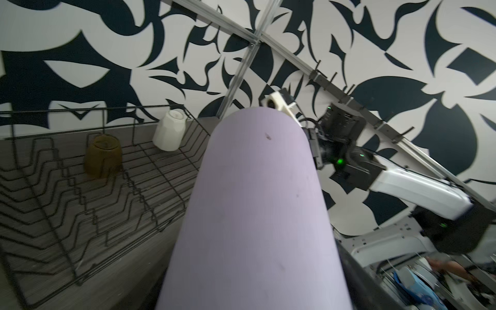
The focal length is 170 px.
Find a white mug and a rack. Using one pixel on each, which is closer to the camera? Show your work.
White mug: at (171, 127), depth ~ 53.1 cm
Rack: at (75, 221), depth ~ 35.0 cm
Compare the depths: 35.0 < 53.1
Closer: rack
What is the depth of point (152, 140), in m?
0.569
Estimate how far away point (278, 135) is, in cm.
9.5
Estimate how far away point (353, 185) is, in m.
0.336
